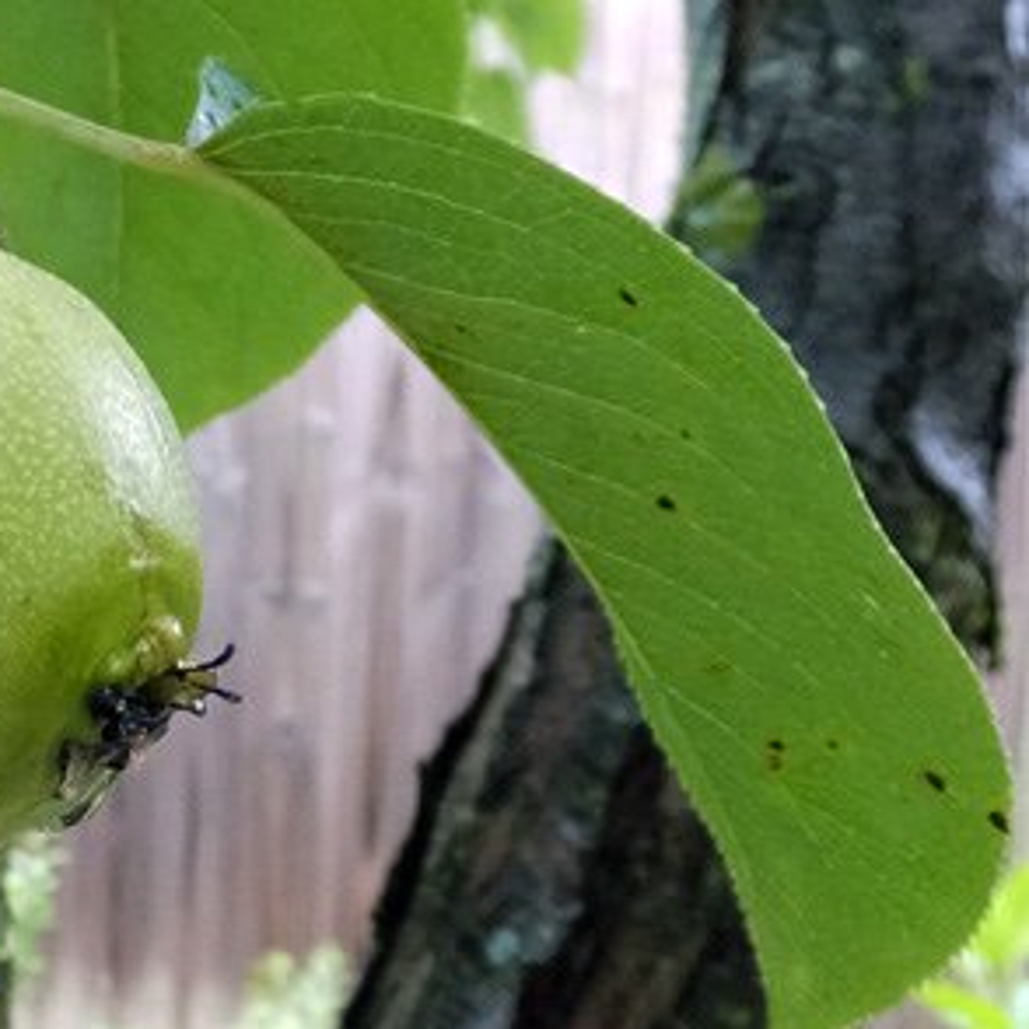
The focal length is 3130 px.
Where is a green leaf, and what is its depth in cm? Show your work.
Pixel: (684, 537)
Edge pixels: (348, 96), (957, 943)
Size in pixels = √((957 - 348)² + (943 - 96)²) = 1043 px
True size ≈ 7.0 cm
Distance = focal length · true size / size in pixels = 3130 · 7.0 / 1043 = 21.0 cm
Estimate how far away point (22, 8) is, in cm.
26.3
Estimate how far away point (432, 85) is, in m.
0.260
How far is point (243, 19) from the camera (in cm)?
25.8
